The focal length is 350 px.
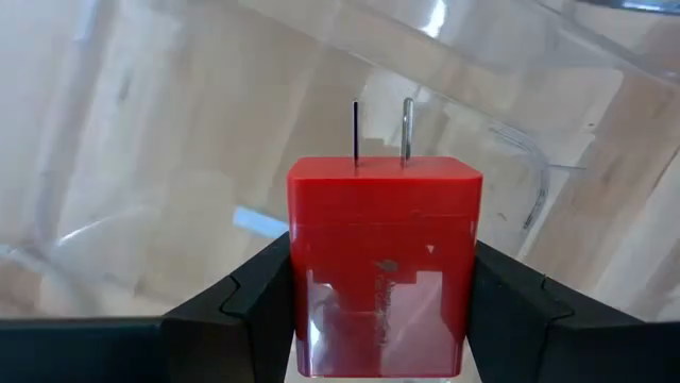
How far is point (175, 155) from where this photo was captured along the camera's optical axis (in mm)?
158

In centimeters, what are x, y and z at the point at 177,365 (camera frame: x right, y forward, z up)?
(-2.0, 4.1, -2.1)

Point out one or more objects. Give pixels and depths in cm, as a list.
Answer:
- red plug adapter (385, 267): 8.3 cm

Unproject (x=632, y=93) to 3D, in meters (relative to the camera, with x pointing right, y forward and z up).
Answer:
(0.136, 0.159, 0.047)

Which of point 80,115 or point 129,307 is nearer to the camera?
point 80,115

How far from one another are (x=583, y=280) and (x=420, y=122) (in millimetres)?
122

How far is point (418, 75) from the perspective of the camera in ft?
0.51

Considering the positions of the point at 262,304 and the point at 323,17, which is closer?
the point at 262,304

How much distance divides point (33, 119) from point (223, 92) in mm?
86

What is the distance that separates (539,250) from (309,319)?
0.458ft

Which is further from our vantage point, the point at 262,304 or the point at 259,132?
the point at 259,132

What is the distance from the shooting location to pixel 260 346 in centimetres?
7.0

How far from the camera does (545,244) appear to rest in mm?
174

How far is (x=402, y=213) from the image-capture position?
0.08 metres

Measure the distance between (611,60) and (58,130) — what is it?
0.25 meters

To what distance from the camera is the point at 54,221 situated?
16.2 centimetres

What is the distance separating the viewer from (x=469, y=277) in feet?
0.28

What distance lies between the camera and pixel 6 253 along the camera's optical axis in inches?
6.45
